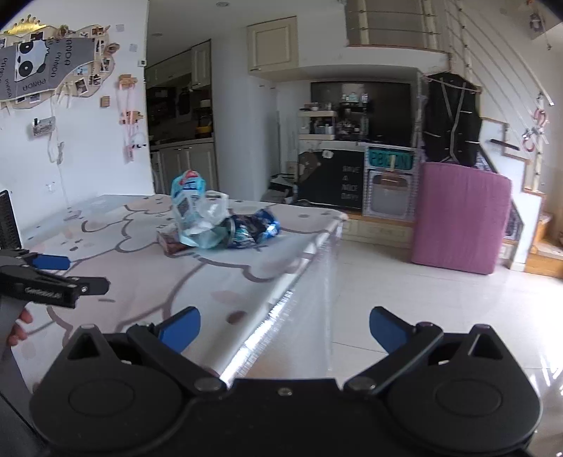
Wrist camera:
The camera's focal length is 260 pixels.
If I drew a straight line from the glossy tile floor near (422,298) to the pink folded mattress near (460,217), how long would it be in m?
0.65
which one closer to camera, point (232,173) or point (426,187)?
point (426,187)
Which is closer to where the photo was taken from, point (212,59) or the glossy tile floor near (422,298)?
glossy tile floor near (422,298)
Estimate the true distance between point (436,59) and point (383,303). Answer in m.
1.77
Which one is more in the foreground, point (499,193) or point (418,137)?
point (499,193)
